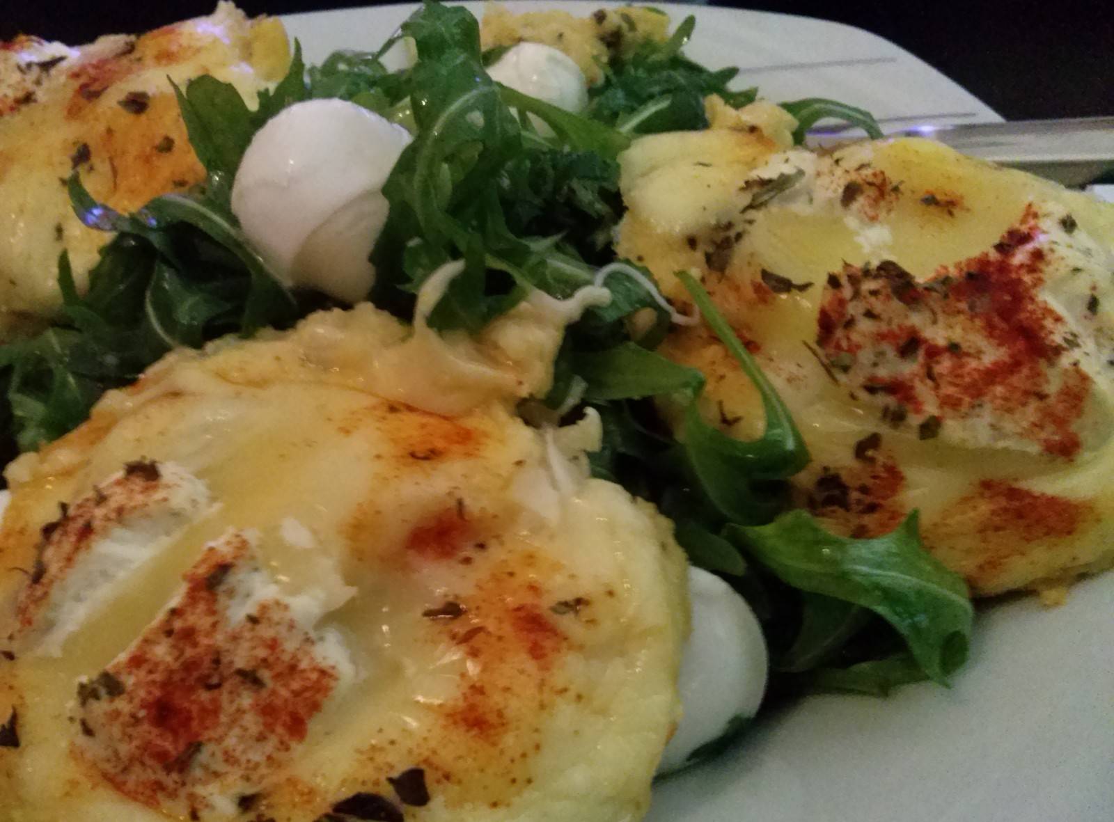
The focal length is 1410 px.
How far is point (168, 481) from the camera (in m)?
0.177
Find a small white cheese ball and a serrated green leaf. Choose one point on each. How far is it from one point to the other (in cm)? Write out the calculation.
Small white cheese ball: pixel (716, 666), depth ≈ 18.9 cm
Serrated green leaf: pixel (872, 582), depth ≈ 18.9 cm
Offset across the image ≈ 2.4 cm
Depth offset = 18.9 - 18.9 = 0.0 cm
Straight-line distance = √(offset across the image² + depth offset²) = √(2.4² + 0.0²) = 2.4 cm
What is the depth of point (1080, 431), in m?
0.193
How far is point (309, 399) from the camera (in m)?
0.186
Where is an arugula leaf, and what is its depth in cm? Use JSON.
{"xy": [733, 454], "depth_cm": 19.6}
